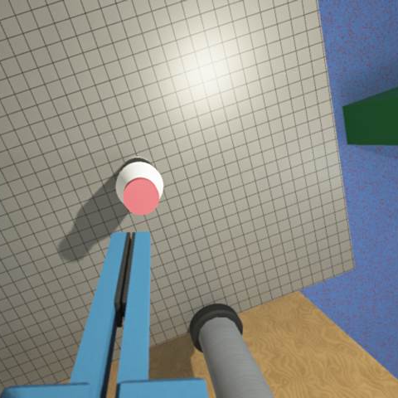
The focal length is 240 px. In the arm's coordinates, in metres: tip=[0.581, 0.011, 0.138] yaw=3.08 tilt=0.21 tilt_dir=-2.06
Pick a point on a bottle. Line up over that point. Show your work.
Bottle: at (139, 188)
Spot straight below the gripper: (132, 190)
Offset right in the picture ≈ 0.006 m
Offset up in the picture ≈ 0.000 m
Picture right, in the arm's axes = (cos(yaw), sin(yaw)) = (cos(3.08), sin(3.08)) = (-0.998, 0.062)
Picture up, in the arm's axes = (-sin(yaw), cos(yaw)) = (-0.062, -0.998)
Move = offset right × picture right + offset up × picture up = 0.006 × (-0.998, 0.062) + 0.000 × (-0.062, -0.998) = (-0.006, 0.000) m
New position = tip + move = (0.581, 0.011) + (-0.006, 0.000) = (0.575, 0.011) m
Distance to move = √((-0.006)² + 0.000²) = 0.006 m
Lined up before moving (within 0.02 m)? 0.006 < 0.02, so yes
